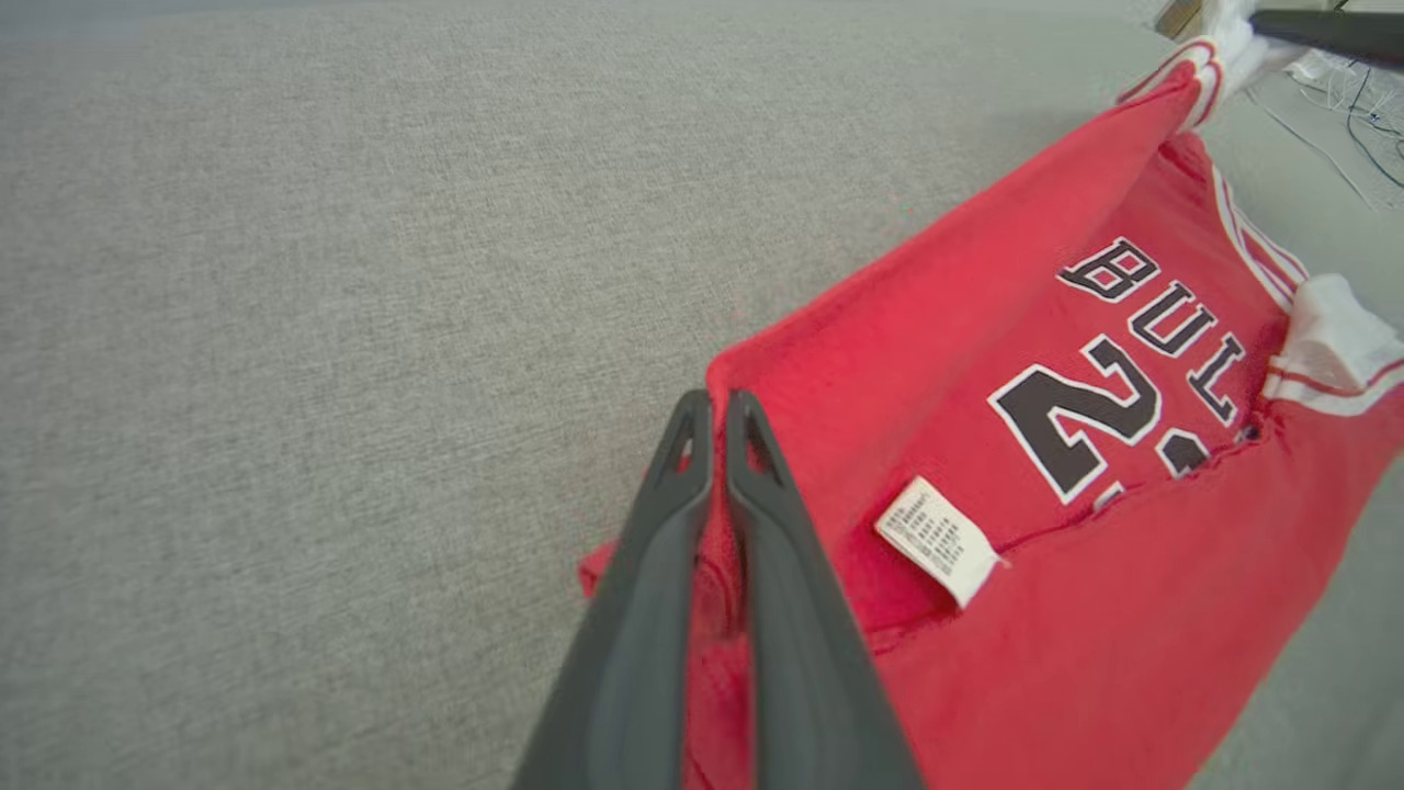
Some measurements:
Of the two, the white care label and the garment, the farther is the garment.
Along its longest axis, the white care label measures 3 cm.
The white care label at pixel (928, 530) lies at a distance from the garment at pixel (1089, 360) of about 12 cm.
